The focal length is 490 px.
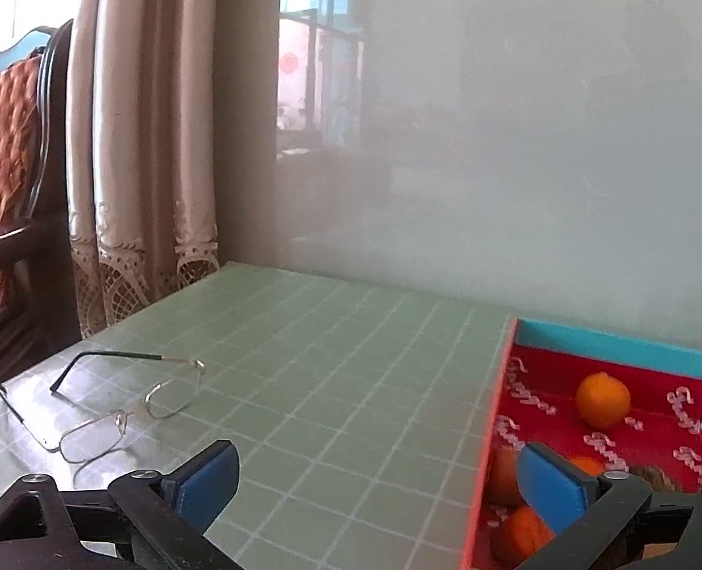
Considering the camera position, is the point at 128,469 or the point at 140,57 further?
the point at 140,57

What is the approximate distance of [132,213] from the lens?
58.9 centimetres

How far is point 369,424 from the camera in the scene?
31.2 centimetres

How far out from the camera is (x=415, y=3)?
49.7cm

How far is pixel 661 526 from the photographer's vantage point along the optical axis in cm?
7.5

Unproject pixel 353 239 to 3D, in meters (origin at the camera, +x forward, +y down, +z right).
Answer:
(0.611, -0.057, 0.003)

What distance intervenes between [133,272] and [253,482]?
0.435 meters

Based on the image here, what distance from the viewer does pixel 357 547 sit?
212mm

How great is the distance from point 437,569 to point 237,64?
632mm

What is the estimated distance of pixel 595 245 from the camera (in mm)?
485

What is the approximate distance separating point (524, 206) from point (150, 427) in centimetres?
42.5

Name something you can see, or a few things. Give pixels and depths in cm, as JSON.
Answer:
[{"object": "green gridded table", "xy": [313, 349], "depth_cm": 41.1}]

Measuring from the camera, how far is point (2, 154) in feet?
2.147

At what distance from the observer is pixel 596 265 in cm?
49.0

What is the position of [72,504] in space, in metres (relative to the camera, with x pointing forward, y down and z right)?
(0.080, 0.042, -0.057)

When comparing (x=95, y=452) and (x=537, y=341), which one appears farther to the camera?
(x=537, y=341)

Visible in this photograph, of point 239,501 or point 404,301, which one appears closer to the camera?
point 239,501

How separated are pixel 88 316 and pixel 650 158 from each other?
0.719 m
